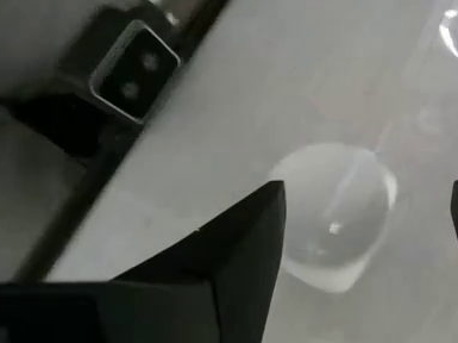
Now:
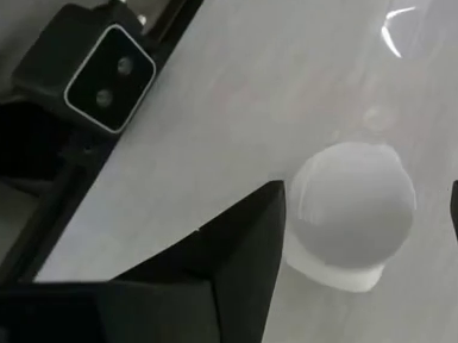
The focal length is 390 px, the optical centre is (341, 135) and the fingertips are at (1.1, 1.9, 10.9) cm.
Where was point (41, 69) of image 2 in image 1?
[80, 64]
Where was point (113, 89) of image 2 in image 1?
[139, 83]
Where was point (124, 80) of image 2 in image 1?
[149, 74]
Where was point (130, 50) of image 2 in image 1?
[156, 48]
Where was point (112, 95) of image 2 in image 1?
[138, 88]
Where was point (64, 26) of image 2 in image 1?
[100, 26]
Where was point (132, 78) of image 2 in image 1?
[157, 72]
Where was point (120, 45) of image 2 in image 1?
[147, 43]
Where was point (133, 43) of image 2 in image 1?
[159, 40]
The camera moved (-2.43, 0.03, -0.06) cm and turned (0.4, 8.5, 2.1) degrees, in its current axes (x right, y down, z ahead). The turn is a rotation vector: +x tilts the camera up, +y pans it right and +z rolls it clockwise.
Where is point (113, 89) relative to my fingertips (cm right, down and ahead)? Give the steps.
In image 1: (139, 83)
Lens distortion: small
Corrected for the turn = (139, 83) rotated by (-0.4, -8.5, -2.1) degrees = (57, 90)
Disparity in x = 57 − 113 = -56 px
Pixels from centre = 57 − 341 = -284 px
Depth = (focal length × move right − pixels from centre × move ahead) / disparity = (390 × (-2.43) − (-284) × (-0.06)) / (-56) = (-947.7 − 17.04) / (-56) = -964.74 / (-56) = 17.2 cm
Right of the camera = (x − centre x) × depth / focal length = (113 − 341) × 17.2 / 390 = -10.1 cm
Down from the camera = (y − centre y) × depth / focal length = (89 − 135) × 17.2 / 390 = -2.0 cm
From the fingertips = (right, down, depth) − fingertips = (-10.1, -2.0, 17.2) − (1.1, 1.9, 10.9) = (-11.2, -3.9, 6.3) cm
Is that point where the fingertips would close? no
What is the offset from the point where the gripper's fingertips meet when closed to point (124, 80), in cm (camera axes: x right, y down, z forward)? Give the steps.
In image 1: (149, 74)
Lens distortion: small
Corrected for the turn = (149, 74) rotated by (-0.4, -8.5, -2.1) degrees = (69, 80)
Disparity in x = 69 − 124 = -55 px
Pixels from centre = 69 − 341 = -272 px
Depth = (focal length × move right − pixels from centre × move ahead) / disparity = (390 × (-2.43) − (-272) × (-0.06)) / (-55) = (-947.7 − 16.32) / (-55) = -964.02 / (-55) = 17.5 cm
Right of the camera = (x − centre x) × depth / focal length = (124 − 341) × 17.5 / 390 = -9.7 cm
Down from the camera = (y − centre y) × depth / focal length = (80 − 135) × 17.5 / 390 = -2.5 cm
From the fingertips = (right, down, depth) − fingertips = (-9.7, -2.5, 17.5) − (1.1, 1.9, 10.9) = (-10.8, -4.4, 6.6) cm
Is that point where the fingertips would close? no
